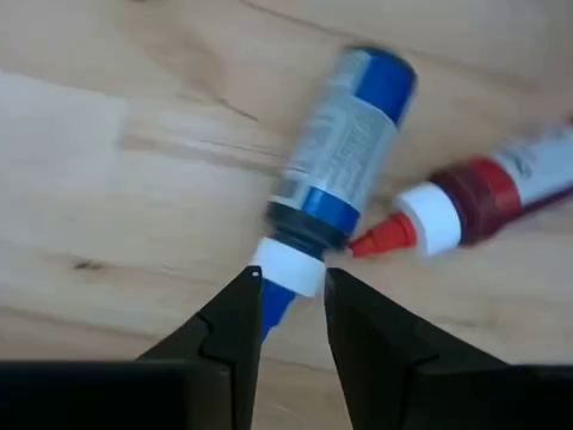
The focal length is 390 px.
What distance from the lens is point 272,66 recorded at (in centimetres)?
17.7

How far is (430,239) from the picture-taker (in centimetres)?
15.1

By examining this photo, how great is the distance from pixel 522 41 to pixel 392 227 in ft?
0.408

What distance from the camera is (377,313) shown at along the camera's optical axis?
0.254 ft

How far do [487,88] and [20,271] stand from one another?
228 mm

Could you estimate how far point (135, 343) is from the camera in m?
0.162

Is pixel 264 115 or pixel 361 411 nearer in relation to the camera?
pixel 361 411

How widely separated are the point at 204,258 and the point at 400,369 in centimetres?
11.8

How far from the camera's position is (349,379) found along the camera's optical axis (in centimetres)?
8.6

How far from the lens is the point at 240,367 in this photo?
62 millimetres

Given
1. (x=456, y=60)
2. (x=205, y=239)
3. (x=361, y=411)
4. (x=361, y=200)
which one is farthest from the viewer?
(x=456, y=60)

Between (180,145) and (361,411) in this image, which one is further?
(180,145)

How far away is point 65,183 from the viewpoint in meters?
0.160

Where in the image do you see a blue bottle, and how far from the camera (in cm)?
(344, 114), 14.7 cm

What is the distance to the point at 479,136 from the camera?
0.628 ft

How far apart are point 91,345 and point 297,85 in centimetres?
14.6

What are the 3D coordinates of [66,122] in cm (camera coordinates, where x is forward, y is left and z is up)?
(16.2, 9.6, 4.0)

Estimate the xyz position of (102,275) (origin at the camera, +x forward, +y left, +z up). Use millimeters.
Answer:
(161, 79, -26)
